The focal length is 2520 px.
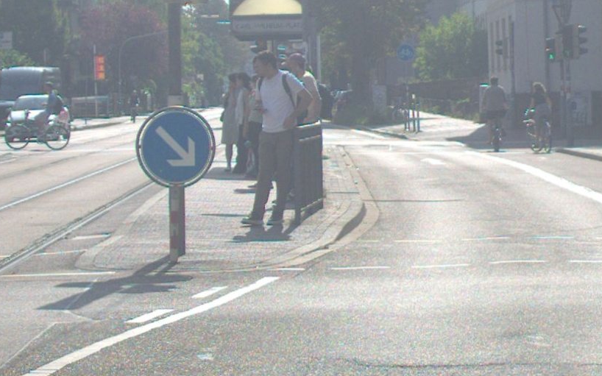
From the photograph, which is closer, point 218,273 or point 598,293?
point 598,293

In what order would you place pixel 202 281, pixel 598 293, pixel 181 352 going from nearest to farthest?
pixel 181 352, pixel 598 293, pixel 202 281

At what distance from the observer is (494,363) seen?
13.3m

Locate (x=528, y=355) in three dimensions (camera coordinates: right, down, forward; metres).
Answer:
(1.23, 0.90, 13.64)

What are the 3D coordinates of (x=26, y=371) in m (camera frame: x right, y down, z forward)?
(-1.44, 0.96, 13.33)

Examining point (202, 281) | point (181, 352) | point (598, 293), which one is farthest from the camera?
point (202, 281)

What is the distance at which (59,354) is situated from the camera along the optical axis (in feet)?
46.2

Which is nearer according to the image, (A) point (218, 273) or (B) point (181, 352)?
(B) point (181, 352)

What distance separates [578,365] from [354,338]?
1862 mm

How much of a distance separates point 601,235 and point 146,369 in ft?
42.1

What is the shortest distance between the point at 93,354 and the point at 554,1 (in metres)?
63.4

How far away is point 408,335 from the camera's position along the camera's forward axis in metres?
15.1

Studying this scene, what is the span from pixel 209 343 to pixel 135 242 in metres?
8.63

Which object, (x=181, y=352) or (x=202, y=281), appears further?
(x=202, y=281)

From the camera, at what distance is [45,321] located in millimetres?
16183

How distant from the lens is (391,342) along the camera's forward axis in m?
14.7

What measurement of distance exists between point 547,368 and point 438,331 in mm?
2040

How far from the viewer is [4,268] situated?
21200 mm

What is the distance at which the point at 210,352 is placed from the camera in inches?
558

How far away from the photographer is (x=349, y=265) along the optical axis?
2098 cm

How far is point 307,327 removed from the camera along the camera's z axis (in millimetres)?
15577

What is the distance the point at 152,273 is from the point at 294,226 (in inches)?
210

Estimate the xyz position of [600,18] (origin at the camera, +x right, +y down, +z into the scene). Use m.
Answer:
(9.06, -5.10, 76.04)
